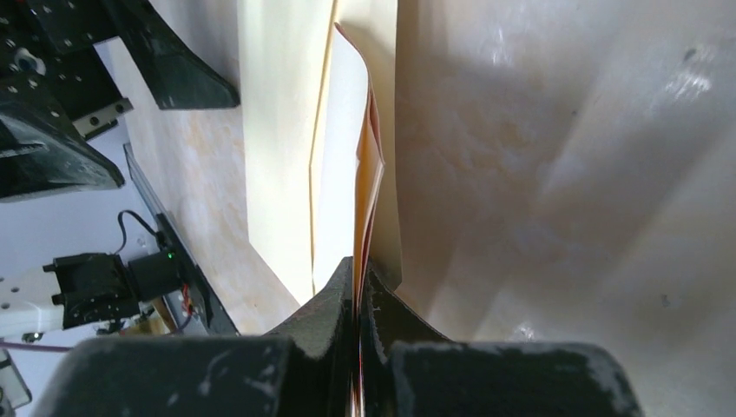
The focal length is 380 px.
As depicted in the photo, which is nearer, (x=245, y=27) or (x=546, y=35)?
(x=546, y=35)

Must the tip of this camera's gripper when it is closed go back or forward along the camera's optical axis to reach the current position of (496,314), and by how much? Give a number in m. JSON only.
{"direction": "back", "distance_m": 0.020}

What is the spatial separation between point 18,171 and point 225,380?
0.764ft

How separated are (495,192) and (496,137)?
1.7cm

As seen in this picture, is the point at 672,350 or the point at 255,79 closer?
the point at 672,350

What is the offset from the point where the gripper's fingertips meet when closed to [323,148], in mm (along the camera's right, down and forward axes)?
(-17, -49, 23)

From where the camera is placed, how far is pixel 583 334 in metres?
0.106

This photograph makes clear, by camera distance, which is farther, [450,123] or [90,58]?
[90,58]

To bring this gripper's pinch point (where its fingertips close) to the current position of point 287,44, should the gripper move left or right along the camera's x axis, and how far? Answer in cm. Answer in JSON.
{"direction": "left", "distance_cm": 3.4}

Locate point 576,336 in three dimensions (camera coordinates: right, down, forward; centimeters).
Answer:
(6.0, 3.6, 10.8)

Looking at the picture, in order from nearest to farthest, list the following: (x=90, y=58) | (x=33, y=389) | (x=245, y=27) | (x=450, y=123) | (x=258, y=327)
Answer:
1. (x=450, y=123)
2. (x=245, y=27)
3. (x=90, y=58)
4. (x=258, y=327)
5. (x=33, y=389)

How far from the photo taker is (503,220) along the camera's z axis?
0.115 m

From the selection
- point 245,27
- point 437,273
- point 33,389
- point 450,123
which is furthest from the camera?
point 33,389

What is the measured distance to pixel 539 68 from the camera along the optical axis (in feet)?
0.310

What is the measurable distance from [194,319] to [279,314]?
1.219 feet

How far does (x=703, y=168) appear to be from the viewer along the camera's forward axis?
76 mm

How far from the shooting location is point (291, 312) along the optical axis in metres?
0.279

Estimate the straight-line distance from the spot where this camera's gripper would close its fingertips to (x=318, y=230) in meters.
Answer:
0.059

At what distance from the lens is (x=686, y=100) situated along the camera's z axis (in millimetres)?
75

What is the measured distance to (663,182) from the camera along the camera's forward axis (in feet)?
0.268

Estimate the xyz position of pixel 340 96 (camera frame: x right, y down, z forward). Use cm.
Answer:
(-1.1, -4.5, 14.7)

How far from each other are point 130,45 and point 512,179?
0.848 ft

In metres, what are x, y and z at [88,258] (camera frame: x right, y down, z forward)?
(-0.353, 0.060, 0.468)

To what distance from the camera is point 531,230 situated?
0.109 m

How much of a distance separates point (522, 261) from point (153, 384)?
107 millimetres

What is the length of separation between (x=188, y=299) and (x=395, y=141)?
0.520m

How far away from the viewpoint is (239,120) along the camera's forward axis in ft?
0.821
